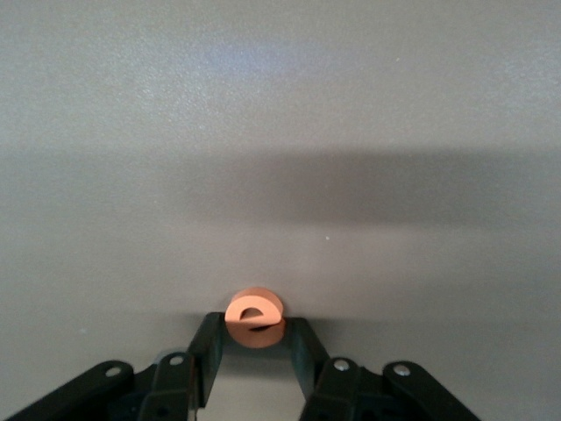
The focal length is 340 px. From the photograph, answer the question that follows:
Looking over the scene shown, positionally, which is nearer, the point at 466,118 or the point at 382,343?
the point at 466,118

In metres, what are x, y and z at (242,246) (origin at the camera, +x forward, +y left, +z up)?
(0.145, 0.017, -0.015)

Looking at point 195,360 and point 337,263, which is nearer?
point 195,360

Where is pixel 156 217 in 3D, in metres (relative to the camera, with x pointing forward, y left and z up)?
(0.145, 0.054, -0.003)

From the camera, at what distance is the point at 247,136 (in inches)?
5.30

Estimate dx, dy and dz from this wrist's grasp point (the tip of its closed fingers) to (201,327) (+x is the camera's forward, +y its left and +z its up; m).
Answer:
(-0.020, 0.024, 0.011)

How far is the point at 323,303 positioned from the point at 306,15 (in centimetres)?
11.5

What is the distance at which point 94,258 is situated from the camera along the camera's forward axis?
0.499 feet

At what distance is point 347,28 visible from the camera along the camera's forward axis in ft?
0.405

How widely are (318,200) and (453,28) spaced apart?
79mm

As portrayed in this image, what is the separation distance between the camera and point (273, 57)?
12.7 centimetres

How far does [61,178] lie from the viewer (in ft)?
0.475

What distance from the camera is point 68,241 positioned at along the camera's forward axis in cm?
15.1

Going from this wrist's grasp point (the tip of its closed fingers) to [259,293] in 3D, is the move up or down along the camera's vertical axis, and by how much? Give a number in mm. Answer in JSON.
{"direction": "up", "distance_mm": 25}

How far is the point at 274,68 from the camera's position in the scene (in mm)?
128

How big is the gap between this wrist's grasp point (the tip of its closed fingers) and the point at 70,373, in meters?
0.098

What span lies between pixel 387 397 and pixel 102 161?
137 millimetres

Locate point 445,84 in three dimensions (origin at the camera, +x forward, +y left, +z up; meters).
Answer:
(0.125, -0.060, 0.047)

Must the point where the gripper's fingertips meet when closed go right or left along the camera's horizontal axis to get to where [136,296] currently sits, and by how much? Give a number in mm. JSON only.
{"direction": "left", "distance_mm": 56}

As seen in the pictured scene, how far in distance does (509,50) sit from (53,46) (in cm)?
17.3

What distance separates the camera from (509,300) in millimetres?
142

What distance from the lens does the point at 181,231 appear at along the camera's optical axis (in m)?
0.146

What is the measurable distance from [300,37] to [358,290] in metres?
0.104

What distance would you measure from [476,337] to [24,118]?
0.214m
